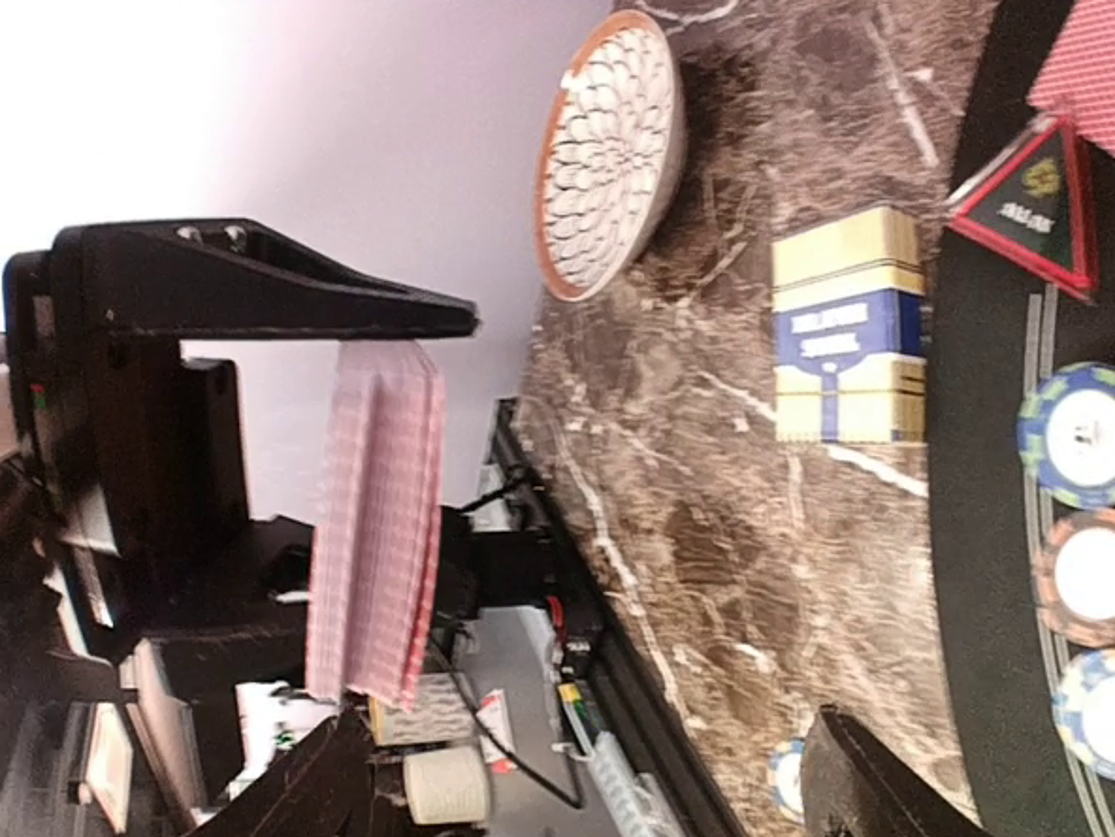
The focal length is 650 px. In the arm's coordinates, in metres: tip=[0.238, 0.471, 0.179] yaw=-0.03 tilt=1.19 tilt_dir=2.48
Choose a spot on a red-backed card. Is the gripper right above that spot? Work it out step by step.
Red-backed card: pixel (1095, 76)
Going straight down, the gripper lands at: (1039, 620)
Error right in the image ≈ 0.051 m
Error up in the image ≈ 0.169 m
Image right, in the arm's axes = (cos(yaw), sin(yaw)) = (cos(-0.03), sin(-0.03)) = (1.000, -0.030)
Image up, in the arm's axes = (-sin(yaw), cos(yaw)) = (0.030, 1.000)
Move = error right × image right + error up × image up = 0.051 × (1.000, -0.030) + 0.169 × (0.030, 1.000) = (0.056, 0.167) m
New position = tip + move = (0.238, 0.471) + (0.056, 0.167) = (0.294, 0.638) m
Distance to move = √(0.056² + 0.167²) = 0.176 m
Lined up (within 0.02 m)? 0.176 ≥ 0.02, so no
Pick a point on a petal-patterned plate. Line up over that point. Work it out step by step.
Petal-patterned plate: pixel (613, 157)
Going straight down, the gripper lands at: (1039, 620)
Error right in the image ≈ -0.266 m
Error up in the image ≈ 0.291 m
Image right, in the arm's axes = (cos(yaw), sin(yaw)) = (cos(-0.03), sin(-0.03)) = (1.000, -0.030)
Image up, in the arm's axes = (-sin(yaw), cos(yaw)) = (0.030, 1.000)
Move = error right × image right + error up × image up = -0.266 × (1.000, -0.030) + 0.291 × (0.030, 1.000) = (-0.257, 0.299) m
New position = tip + move = (0.238, 0.471) + (-0.257, 0.299) = (-0.019, 0.770) m
Distance to move = √((-0.257)² + 0.299²) = 0.394 m
Lined up already (within 0.02 m)? 0.394 ≥ 0.02, so no
